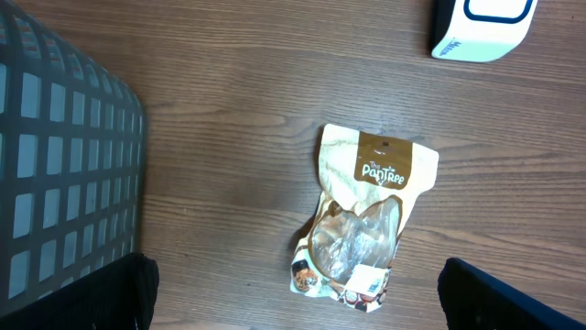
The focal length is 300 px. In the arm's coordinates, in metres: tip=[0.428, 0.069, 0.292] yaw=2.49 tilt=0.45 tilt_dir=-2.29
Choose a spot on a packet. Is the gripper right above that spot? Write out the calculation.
Packet: pixel (377, 169)
Spot straight below the gripper: (286, 189)
Offset right in the image ≈ 0.107 m
Offset up in the image ≈ 0.029 m
Image right, in the arm's axes = (cos(yaw), sin(yaw)) = (cos(2.49), sin(2.49)) = (-0.795, 0.606)
Image up, in the arm's axes = (-sin(yaw), cos(yaw)) = (-0.606, -0.795)
Move = offset right · image right + offset up · image up = 0.107 · (-0.795, 0.606) + 0.029 · (-0.606, -0.795) = (-0.103, 0.042) m
Target = tip + move = (0.428, 0.069) + (-0.103, 0.042) = (0.325, 0.111) m
Distance to move = √((-0.103)² + 0.042²) = 0.111 m
Lined up (within 0.02 m)? 0.111 ≥ 0.02, so no
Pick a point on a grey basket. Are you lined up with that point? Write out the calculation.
Grey basket: pixel (74, 120)
Spot straight below the gripper: (286, 189)
Offset right in the image ≈ -0.165 m
Offset up in the image ≈ 0.064 m
Image right, in the arm's axes = (cos(yaw), sin(yaw)) = (cos(2.49), sin(2.49)) = (-0.795, 0.606)
Image up, in the arm's axes = (-sin(yaw), cos(yaw)) = (-0.606, -0.795)
Move = offset right · image right + offset up · image up = -0.165 · (-0.795, 0.606) + 0.064 · (-0.606, -0.795) = (0.092, -0.151) m
Target = tip + move = (0.428, 0.069) + (0.092, -0.151) = (0.520, -0.082) m
Distance to move = √(0.092² + (-0.151)²) = 0.177 m
Lined up (within 0.02 m)? 0.177 ≥ 0.02, so no
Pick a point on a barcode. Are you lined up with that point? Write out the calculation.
Barcode: pixel (373, 289)
Spot straight below the gripper: (286, 189)
Offset right in the image ≈ 0.111 m
Offset up in the image ≈ -0.123 m
Image right, in the arm's axes = (cos(yaw), sin(yaw)) = (cos(2.49), sin(2.49)) = (-0.795, 0.606)
Image up, in the arm's axes = (-sin(yaw), cos(yaw)) = (-0.606, -0.795)
Move = offset right · image right + offset up · image up = 0.111 · (-0.795, 0.606) + (-0.123) · (-0.606, -0.795) = (-0.014, 0.165) m
Target = tip + move = (0.428, 0.069) + (-0.014, 0.165) = (0.414, 0.234) m
Distance to move = √((-0.014)² + 0.165²) = 0.166 m
Lined up (within 0.02 m)? 0.166 ≥ 0.02, so no
